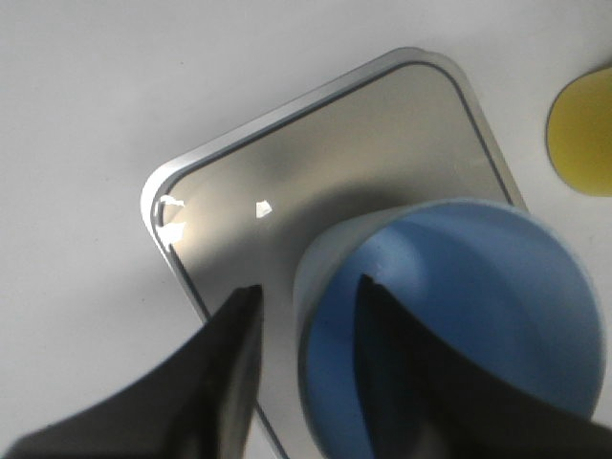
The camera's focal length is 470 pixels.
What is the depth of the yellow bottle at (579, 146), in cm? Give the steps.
Actual size ~ 5.5 cm
Endpoints: (579, 77), (579, 190)
Apparent size = 190 - 77 = 113 px
Depth = focal length * actual size / apparent size = 470 * 5.5 / 113 = 22.9 cm
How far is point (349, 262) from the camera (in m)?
0.197
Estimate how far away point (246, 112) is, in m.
0.210
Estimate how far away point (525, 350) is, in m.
0.138
